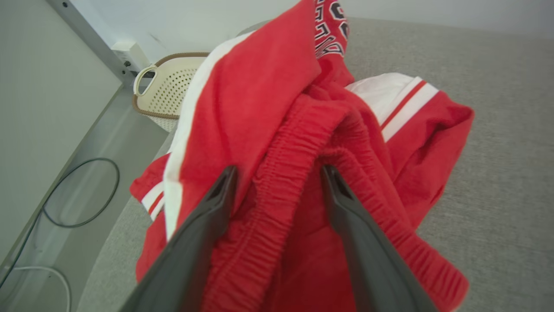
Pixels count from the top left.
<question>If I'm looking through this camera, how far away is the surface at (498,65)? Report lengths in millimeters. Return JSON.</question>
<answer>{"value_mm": 187}</answer>
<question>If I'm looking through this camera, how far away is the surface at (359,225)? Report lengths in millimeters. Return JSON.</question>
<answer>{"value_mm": 72}</answer>
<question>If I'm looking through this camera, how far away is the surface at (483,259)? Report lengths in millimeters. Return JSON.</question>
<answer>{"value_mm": 111}</answer>
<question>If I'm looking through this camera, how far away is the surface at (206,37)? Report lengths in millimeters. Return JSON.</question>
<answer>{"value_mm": 493}</answer>
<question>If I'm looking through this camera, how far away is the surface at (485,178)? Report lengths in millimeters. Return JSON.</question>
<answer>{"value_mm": 132}</answer>
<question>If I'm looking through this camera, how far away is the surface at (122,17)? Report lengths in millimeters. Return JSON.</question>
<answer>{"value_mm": 516}</answer>
